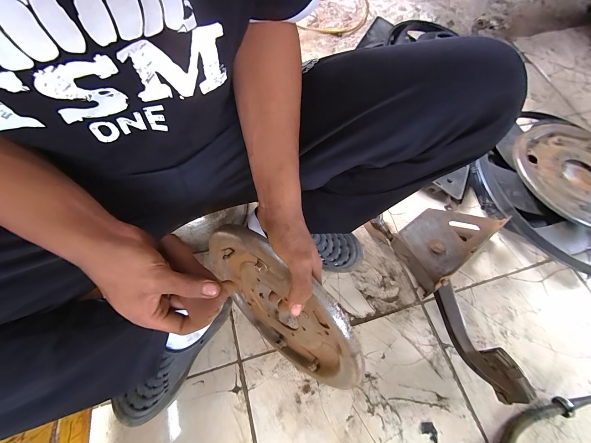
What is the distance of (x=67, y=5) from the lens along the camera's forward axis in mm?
159

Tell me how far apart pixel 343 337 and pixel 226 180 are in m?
0.260

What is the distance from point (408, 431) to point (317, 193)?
1.495ft

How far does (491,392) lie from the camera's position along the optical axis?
49.0cm

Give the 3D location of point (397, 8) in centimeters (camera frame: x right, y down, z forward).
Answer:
(38.6, -80.5, 99.3)

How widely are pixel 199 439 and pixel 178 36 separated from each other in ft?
1.956

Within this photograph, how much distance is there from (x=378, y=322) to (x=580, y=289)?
0.465 metres

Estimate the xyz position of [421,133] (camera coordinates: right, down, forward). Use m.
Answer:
(0.131, -0.091, 0.273)

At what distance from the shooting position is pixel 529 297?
0.570 m

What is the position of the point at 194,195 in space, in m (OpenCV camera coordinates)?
(-0.145, -0.038, 0.376)

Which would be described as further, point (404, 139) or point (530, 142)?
point (530, 142)

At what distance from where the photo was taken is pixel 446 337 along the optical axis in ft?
1.742

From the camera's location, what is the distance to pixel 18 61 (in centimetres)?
17.6

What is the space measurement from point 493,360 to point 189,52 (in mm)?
606

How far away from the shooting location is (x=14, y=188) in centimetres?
23.3

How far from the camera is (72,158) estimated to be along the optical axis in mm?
270

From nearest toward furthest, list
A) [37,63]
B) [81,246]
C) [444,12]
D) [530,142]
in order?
[37,63]
[81,246]
[530,142]
[444,12]

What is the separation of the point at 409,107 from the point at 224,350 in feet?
1.711

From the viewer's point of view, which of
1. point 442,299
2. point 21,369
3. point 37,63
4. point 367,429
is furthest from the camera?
point 442,299

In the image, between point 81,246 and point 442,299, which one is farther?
point 442,299

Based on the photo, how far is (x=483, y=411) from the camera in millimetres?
479

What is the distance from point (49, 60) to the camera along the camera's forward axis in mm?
183

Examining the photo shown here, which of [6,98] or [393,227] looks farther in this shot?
[393,227]
